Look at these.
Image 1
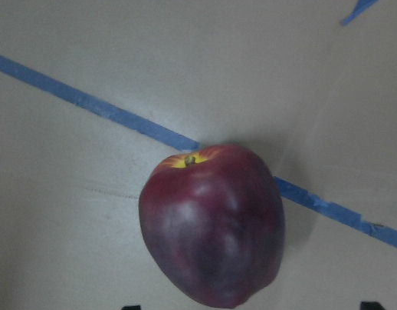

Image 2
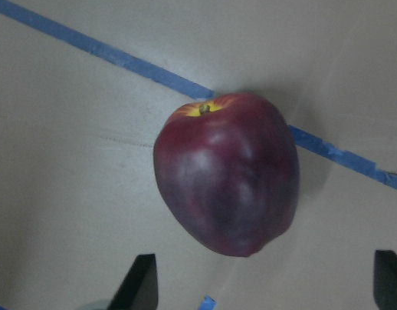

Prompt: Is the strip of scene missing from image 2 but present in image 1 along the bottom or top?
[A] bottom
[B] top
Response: [B]

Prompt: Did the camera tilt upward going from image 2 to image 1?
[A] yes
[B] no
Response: [A]

